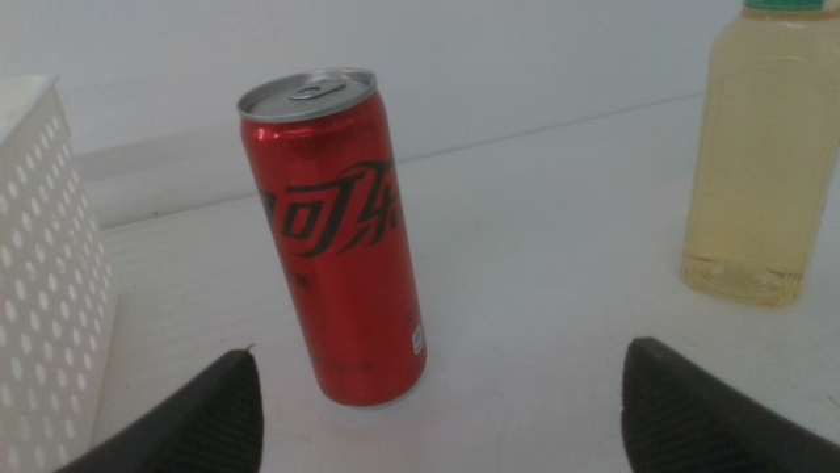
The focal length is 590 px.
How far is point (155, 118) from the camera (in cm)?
46.5
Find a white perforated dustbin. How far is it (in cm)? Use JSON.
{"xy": [47, 302], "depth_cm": 26.7}
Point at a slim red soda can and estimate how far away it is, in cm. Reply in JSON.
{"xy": [336, 237], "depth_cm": 21.9}
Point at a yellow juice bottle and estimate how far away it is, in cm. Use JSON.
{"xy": [765, 150], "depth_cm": 27.2}
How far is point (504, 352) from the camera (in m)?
0.312
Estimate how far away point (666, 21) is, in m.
0.532
